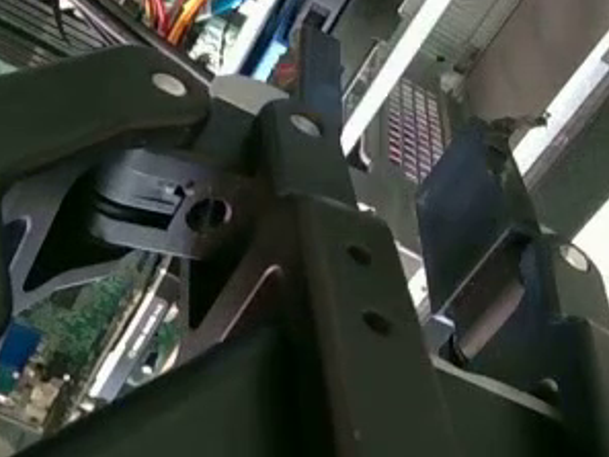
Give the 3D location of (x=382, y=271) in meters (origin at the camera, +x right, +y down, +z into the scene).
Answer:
(0.009, 0.005, 0.089)

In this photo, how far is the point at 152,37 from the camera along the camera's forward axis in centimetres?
29.6

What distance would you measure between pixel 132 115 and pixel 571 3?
0.763ft

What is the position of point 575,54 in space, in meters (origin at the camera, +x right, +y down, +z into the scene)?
(0.091, -0.059, 0.268)

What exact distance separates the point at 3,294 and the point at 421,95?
11.65 inches

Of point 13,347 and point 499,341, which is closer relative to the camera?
point 499,341

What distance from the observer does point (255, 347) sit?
0.268ft

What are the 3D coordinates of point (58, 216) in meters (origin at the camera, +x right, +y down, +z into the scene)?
(-0.031, -0.002, 0.104)

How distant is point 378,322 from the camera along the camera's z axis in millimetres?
83

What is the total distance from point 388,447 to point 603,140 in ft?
0.509

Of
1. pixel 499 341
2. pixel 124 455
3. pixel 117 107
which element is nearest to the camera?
pixel 124 455

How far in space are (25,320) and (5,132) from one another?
0.404m

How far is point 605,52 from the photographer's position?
19.6 cm

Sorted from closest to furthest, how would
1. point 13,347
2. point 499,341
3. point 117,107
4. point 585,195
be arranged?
point 117,107, point 499,341, point 585,195, point 13,347

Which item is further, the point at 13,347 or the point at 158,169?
the point at 13,347

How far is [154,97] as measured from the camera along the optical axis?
0.341 feet

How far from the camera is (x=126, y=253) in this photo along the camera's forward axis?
108 millimetres

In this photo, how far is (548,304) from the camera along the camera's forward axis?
0.111 metres

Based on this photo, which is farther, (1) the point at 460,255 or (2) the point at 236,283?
(1) the point at 460,255

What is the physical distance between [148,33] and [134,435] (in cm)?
24.9

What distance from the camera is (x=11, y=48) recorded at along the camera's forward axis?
0.368 m

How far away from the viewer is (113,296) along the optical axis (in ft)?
1.472

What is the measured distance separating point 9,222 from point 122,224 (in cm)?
2.2
